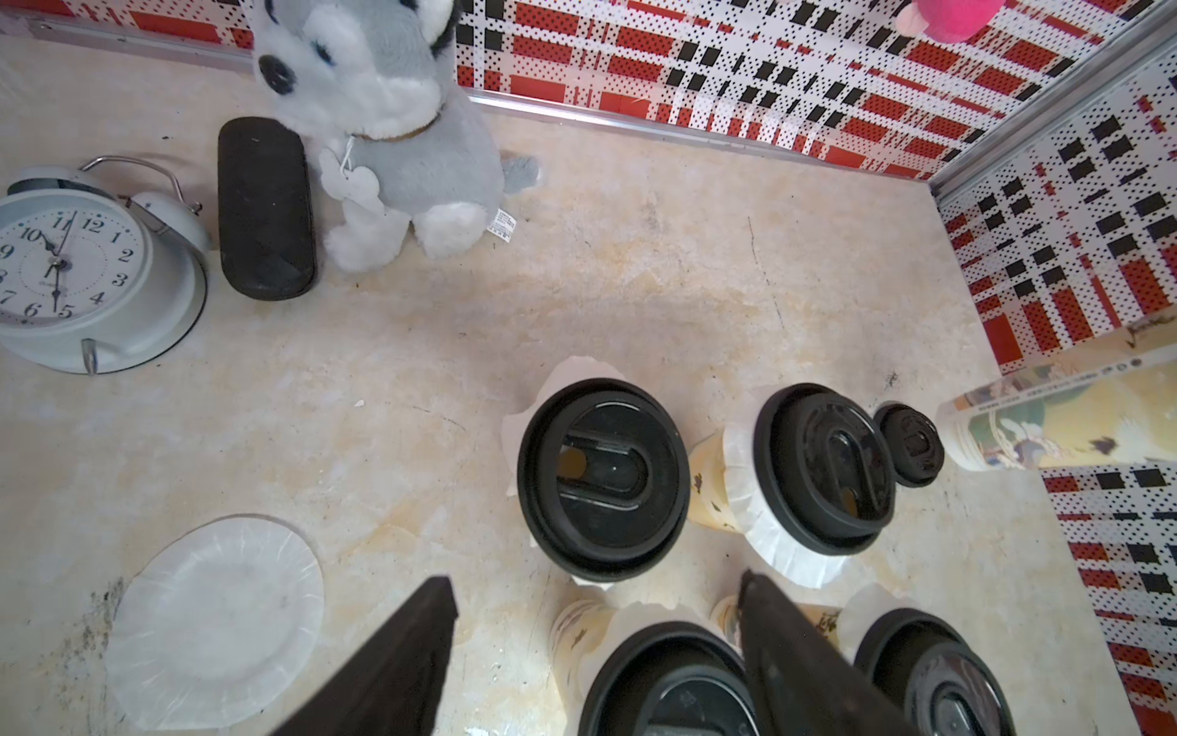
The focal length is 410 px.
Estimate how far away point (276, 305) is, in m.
0.348
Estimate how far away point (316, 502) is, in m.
0.312
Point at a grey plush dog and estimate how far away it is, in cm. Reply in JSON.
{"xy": [353, 67], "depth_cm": 23.4}
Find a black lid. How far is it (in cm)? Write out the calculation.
Location: (602, 504)
Endpoints: (518, 486), (688, 473)
Span in the image = √((688 − 518)² + (486 − 473)²) = 170 px
Real span ≈ 8.1 cm
Depth = focal length × real span / span in the image = 410 × 8.1 / 170 = 19.5 cm
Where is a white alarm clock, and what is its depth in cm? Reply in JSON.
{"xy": [104, 289], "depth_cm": 27.9}
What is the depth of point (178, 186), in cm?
32.6
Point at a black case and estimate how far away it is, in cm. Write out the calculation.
Location: (263, 185)
Endpoints: (254, 117), (272, 300)
Span in the image = √((272 − 254)² + (300 − 117)²) = 184 px
Real span ≈ 15.9 cm
Depth = focal length × real span / span in the image = 410 × 15.9 / 184 = 35.4 cm
